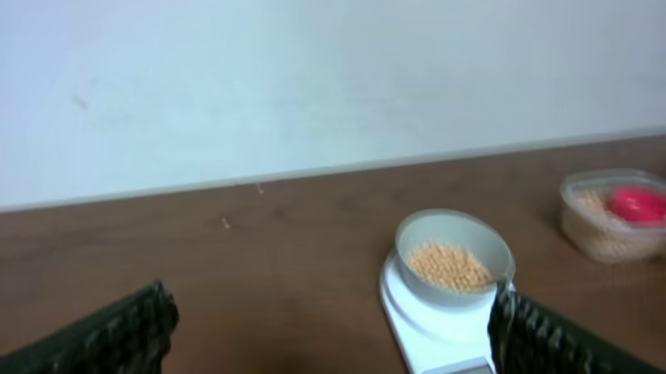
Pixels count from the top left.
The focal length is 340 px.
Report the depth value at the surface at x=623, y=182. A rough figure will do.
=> 49 cm.
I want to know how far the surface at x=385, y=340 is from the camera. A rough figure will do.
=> 35 cm.
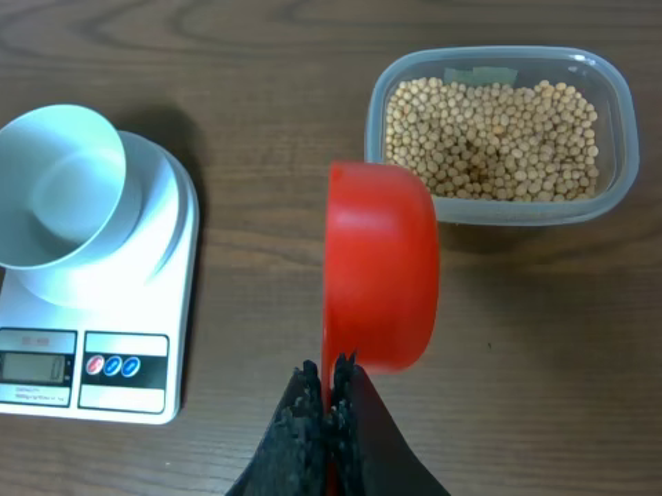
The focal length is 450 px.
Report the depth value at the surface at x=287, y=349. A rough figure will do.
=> 33 cm.
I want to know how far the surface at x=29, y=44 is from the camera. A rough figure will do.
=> 44 cm.
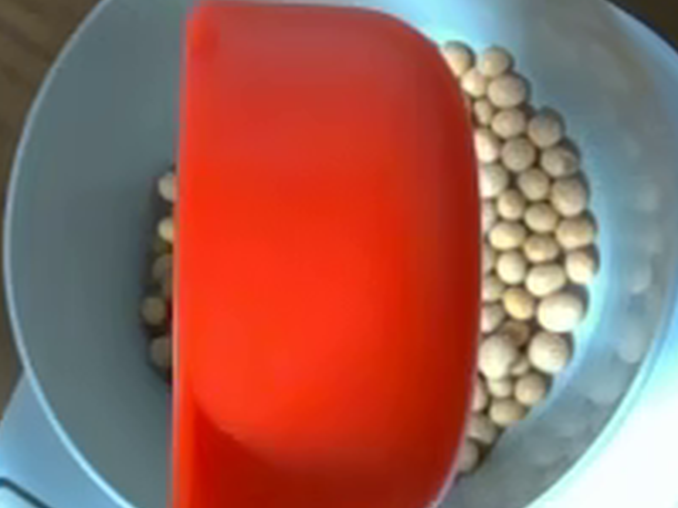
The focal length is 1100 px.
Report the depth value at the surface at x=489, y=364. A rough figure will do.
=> 21 cm.
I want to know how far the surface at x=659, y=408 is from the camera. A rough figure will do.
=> 22 cm.
